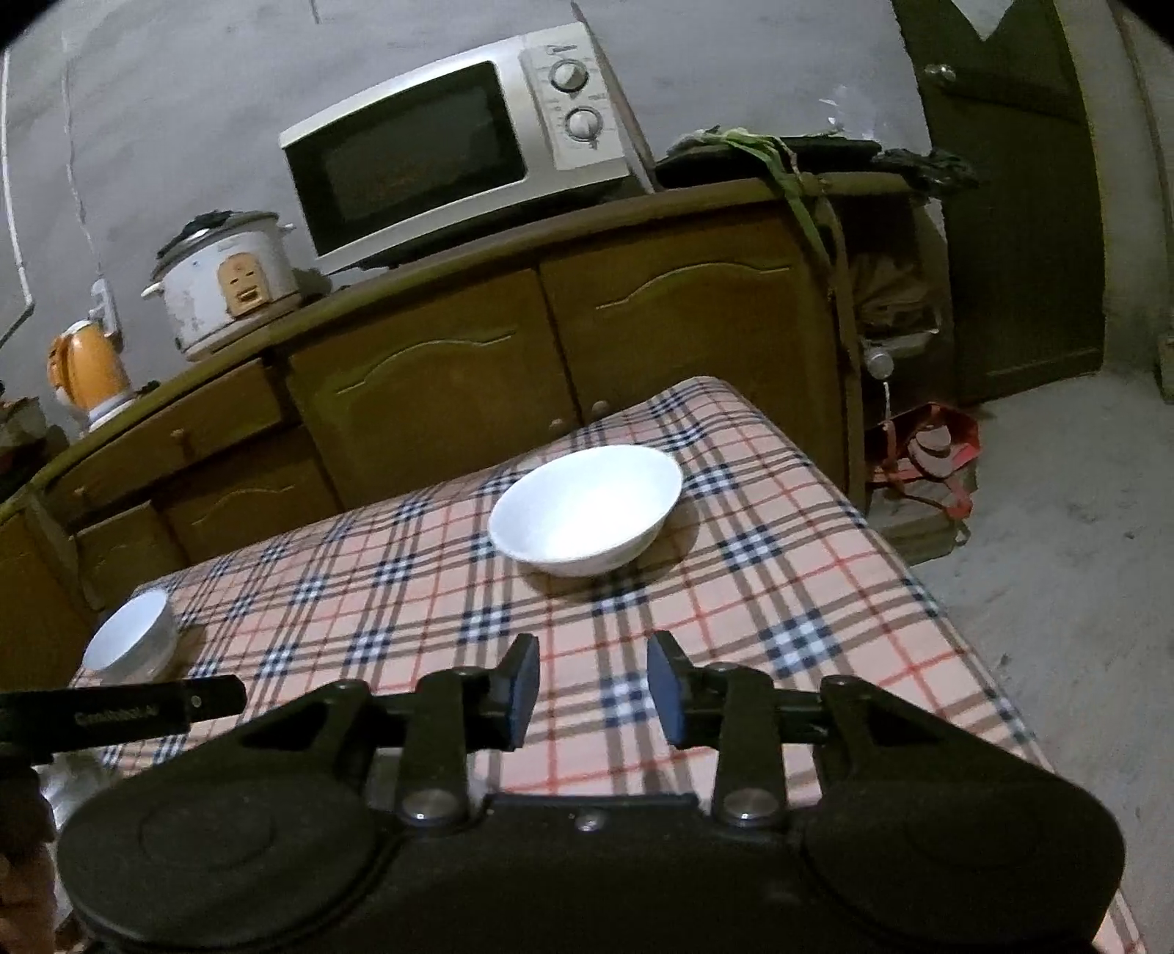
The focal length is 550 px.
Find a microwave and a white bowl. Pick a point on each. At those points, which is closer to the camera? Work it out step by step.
Microwave: pixel (503, 133), depth ≈ 58.3 cm
White bowl: pixel (588, 511), depth ≈ 45.4 cm
Compare the depths: 45.4 < 58.3
Closer: white bowl
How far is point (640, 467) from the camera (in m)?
0.439
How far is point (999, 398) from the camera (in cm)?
127.9
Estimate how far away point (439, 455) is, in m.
0.731
